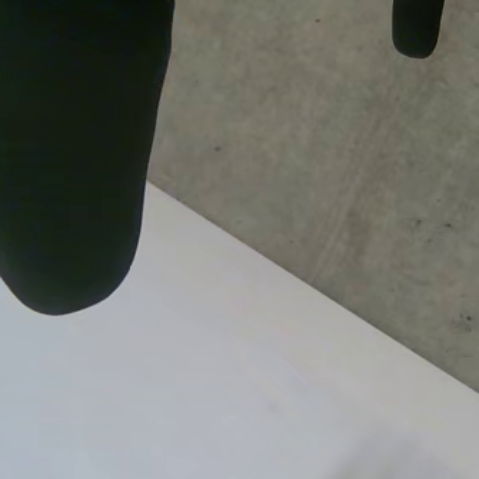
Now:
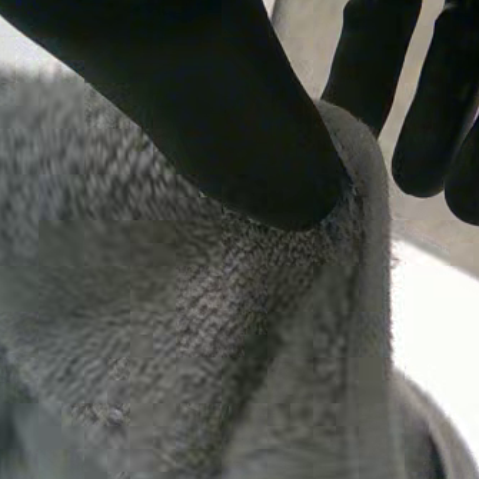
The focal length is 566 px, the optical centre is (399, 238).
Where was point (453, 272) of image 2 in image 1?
[239, 249]
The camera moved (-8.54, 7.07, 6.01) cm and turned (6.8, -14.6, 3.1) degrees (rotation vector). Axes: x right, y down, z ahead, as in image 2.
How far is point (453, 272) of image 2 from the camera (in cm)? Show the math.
In image 1: (239, 249)
Lens distortion: small
Corrected for the turn = (239, 249) rotated by (-6.8, 14.6, -3.1) degrees = (389, 320)
Parallax in x = 389 - 453 = -64 px
Pixels from centre = 389 - 399 = -10 px
Depth = (focal length · move right - pixels from centre · move ahead) / parallax = (566 · (-8.54) - (-10) · 6.01) / (-64) = (-4833.64 - (-60.1)) / (-64) = -4773.54 / (-64) = 74.6 cm
